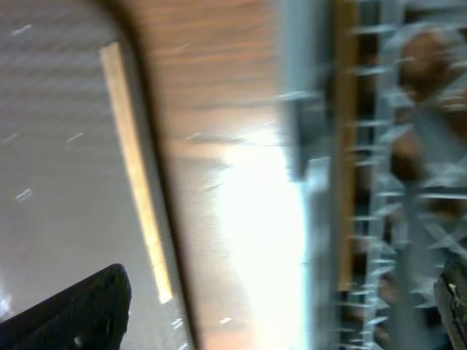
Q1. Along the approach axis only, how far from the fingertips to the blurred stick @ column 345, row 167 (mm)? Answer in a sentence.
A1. The approach-axis offset between the TCP and the blurred stick @ column 345, row 167 is 113 mm.

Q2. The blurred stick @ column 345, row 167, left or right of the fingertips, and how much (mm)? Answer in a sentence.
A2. The sideways correction needed to align the end effector with the blurred stick @ column 345, row 167 is 42 mm right.

